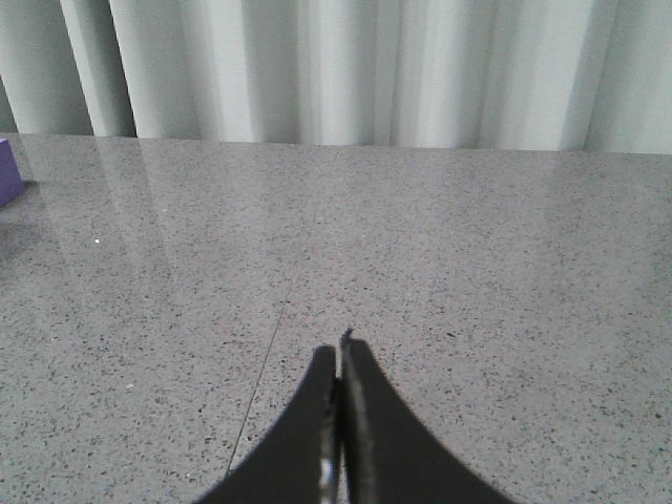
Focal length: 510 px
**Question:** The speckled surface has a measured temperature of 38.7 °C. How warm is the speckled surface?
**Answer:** 38.7 °C

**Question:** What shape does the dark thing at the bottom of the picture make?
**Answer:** A pointed, tapering spike

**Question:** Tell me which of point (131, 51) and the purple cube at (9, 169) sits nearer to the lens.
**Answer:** purple cube at (9, 169)

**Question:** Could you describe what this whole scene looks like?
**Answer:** A mostly empty, speckled grey surface stretches away toward a pale, vertically ribbed backdrop. A dark, pointed shape rises from the bottom edge near the middle, and a bit of something purple peeks in at the left edge.

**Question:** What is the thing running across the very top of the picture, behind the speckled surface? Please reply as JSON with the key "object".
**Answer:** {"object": "pale backdrop with vertical folds or ribs, possibly a curtain"}

